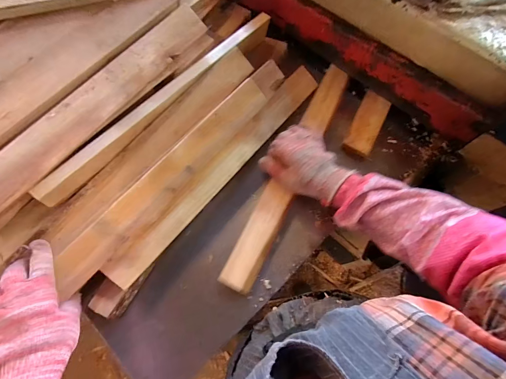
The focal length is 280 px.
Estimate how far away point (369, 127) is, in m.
0.509
